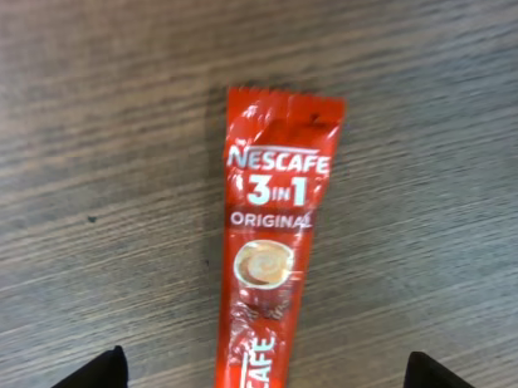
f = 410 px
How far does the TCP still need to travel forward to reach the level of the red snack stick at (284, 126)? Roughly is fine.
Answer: 5 cm
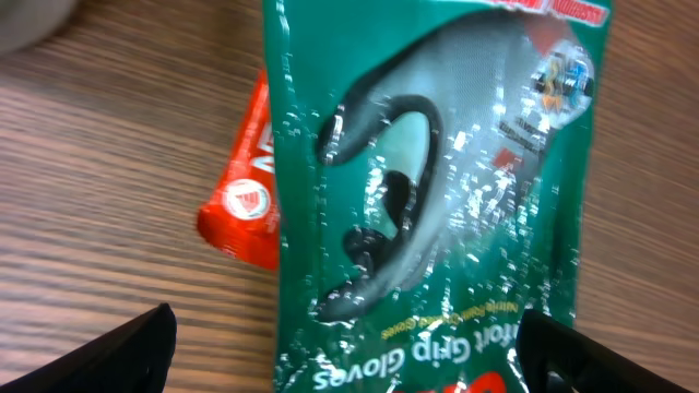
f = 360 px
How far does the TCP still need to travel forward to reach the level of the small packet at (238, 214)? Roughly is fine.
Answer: 3 cm
